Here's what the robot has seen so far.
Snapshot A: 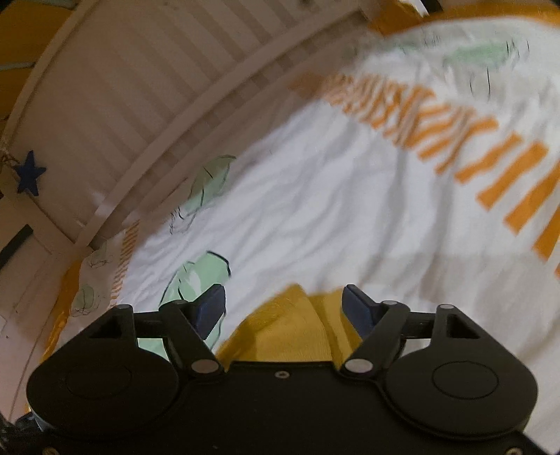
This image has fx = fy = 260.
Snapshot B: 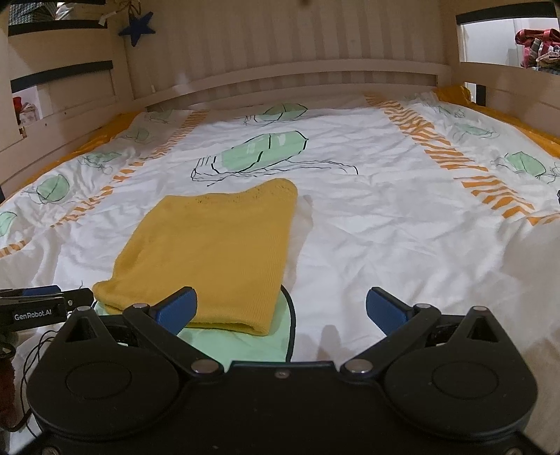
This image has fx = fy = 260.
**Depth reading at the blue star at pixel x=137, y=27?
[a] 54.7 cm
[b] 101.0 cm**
[b]

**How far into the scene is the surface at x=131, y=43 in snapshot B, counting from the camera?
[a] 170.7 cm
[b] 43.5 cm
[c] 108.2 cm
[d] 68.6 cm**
[c]

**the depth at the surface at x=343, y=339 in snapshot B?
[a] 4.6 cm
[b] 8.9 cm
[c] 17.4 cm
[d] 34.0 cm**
[c]

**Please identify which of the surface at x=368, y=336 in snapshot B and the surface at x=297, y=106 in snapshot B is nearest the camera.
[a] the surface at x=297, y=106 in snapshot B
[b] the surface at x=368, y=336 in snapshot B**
[b]

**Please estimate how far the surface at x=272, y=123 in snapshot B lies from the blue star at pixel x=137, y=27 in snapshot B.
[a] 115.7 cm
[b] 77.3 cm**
[a]

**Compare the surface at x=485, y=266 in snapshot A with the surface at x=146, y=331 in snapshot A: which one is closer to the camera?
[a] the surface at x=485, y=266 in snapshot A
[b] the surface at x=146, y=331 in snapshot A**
[b]

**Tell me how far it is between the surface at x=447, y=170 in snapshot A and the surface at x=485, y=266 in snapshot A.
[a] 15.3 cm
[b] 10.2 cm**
[b]

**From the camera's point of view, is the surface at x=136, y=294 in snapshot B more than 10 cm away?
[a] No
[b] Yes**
[b]

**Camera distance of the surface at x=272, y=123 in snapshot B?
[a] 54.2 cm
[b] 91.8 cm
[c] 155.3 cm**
[b]

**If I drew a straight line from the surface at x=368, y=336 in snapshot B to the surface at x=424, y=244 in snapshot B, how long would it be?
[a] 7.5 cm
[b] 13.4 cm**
[b]

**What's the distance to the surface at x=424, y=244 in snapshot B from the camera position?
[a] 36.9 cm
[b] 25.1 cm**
[b]

